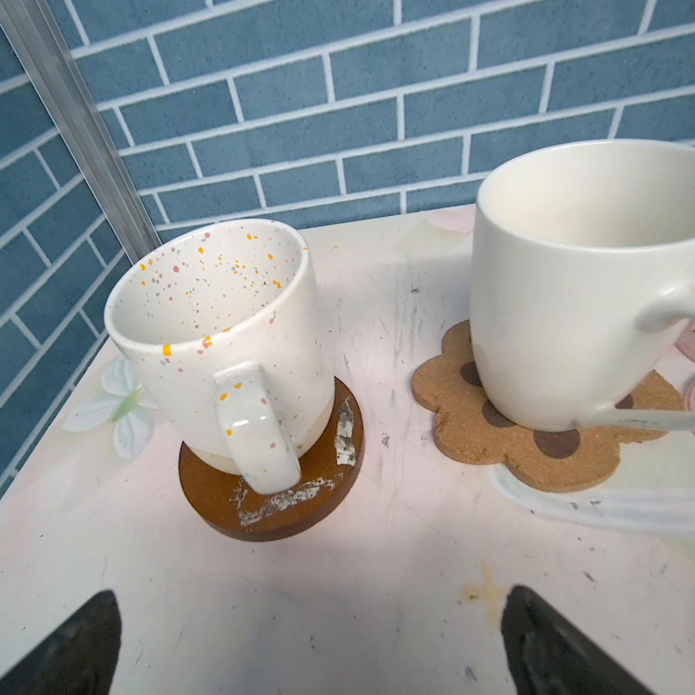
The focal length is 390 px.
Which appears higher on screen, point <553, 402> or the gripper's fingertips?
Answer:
Point <553, 402>
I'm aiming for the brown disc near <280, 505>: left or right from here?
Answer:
Left
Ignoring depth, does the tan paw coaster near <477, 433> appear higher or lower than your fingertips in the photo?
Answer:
Higher
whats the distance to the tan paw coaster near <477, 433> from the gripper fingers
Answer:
139 mm
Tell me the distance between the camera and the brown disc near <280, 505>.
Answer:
191 mm
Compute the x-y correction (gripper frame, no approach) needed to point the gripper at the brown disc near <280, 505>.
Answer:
Left by 16 mm; down by 55 mm
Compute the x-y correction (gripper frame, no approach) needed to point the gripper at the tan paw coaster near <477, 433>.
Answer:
Right by 86 mm; down by 32 mm
